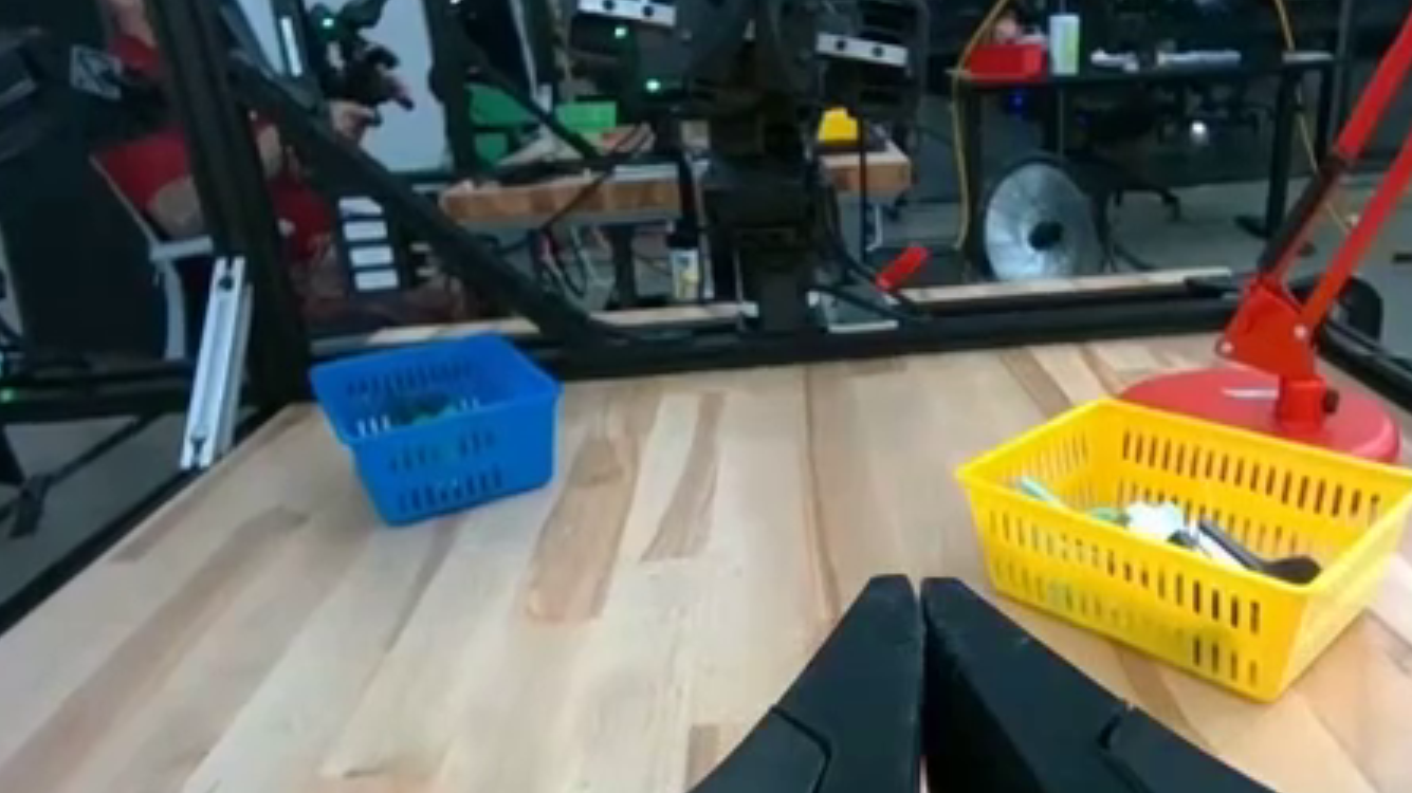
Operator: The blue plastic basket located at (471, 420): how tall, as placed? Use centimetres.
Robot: ~5.0 centimeters.
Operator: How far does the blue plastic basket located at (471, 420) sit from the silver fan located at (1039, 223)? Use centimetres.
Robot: ~315.5 centimeters.
